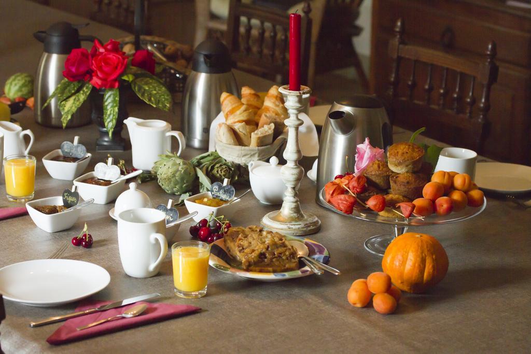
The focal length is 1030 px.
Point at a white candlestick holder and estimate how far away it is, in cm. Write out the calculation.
Location: (292, 176)
Edge pixels: (291, 235), (294, 91)
Apparent span = √((294 - 291)² + (235 - 91)²) = 144 px
Physical span ≈ 25.7 cm
Distance = focal length × physical span / apparent span = 1030 × 25.7 / 144 = 183.8 cm
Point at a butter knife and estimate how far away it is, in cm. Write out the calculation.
Location: (94, 310)
Edge pixels: (29, 326), (159, 294)
Apparent span = √((159 - 29)² + (326 - 294)²) = 134 px
Physical span ≈ 20.3 cm
Distance = focal length × physical span / apparent span = 1030 × 20.3 / 134 = 156.0 cm
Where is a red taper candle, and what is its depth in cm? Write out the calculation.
Location: (294, 52)
Edge pixels: (294, 13), (294, 90)
Apparent span = 90 - 13 = 77 px
Physical span ≈ 13.1 cm
Distance = focal length × physical span / apparent span = 1030 × 13.1 / 77 = 175.2 cm
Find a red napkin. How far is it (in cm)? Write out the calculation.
Location: (115, 324)
Edge pixels: (46, 339), (200, 308)
Apparent span = √((200 - 46)² + (339 - 308)²) = 157 px
Physical span ≈ 23.4 cm
Distance = focal length × physical span / apparent span = 1030 × 23.4 / 157 = 153.5 cm
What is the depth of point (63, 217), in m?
1.814
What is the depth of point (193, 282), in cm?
160.4
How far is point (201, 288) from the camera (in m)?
1.615
